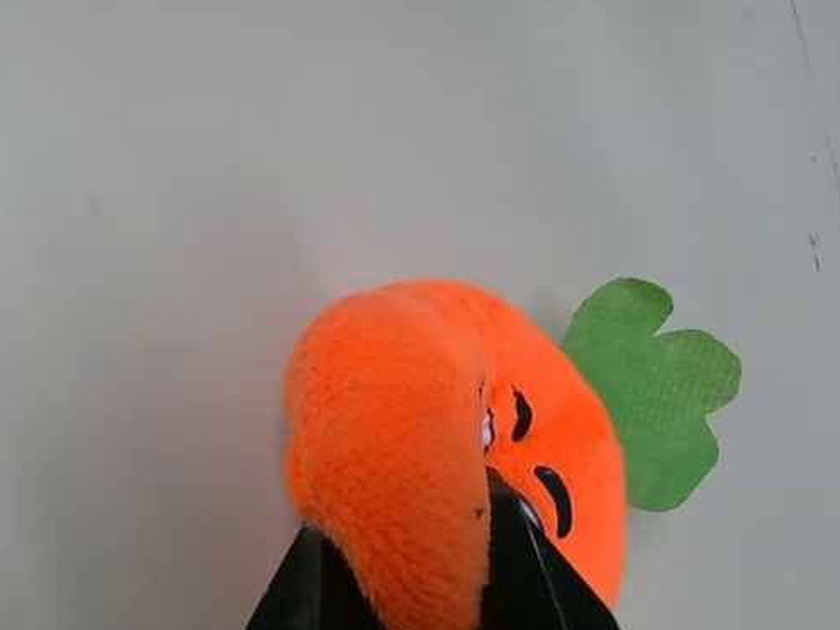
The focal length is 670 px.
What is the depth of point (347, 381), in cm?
7.7
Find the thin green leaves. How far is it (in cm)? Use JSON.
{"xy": [655, 393], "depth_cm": 13.7}
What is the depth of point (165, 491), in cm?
11.1
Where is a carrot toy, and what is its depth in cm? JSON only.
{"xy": [442, 495], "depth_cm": 6.9}
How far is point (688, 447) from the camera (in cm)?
14.0
